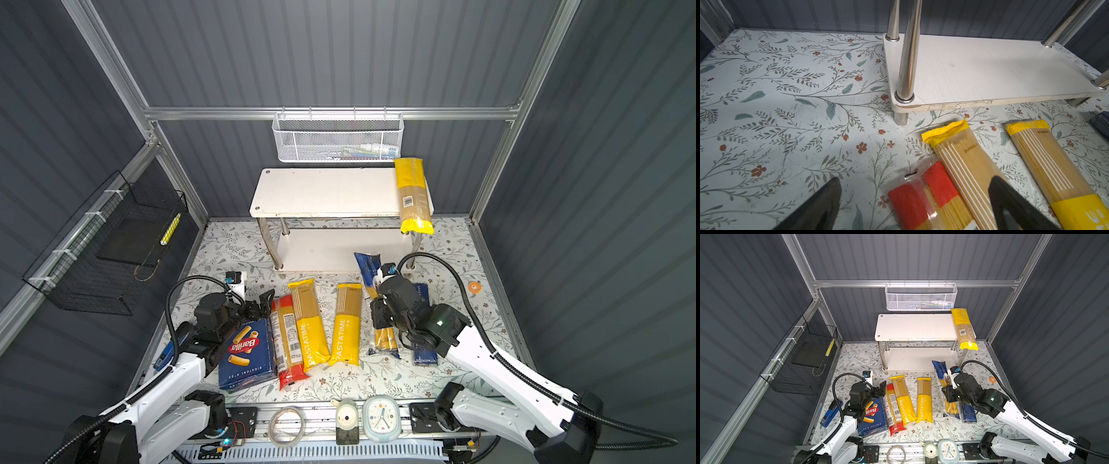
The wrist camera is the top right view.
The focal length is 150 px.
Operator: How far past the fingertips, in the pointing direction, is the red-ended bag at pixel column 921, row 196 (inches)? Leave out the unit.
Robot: 2.0
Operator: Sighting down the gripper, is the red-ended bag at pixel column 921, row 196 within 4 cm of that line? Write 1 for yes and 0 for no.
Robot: 0
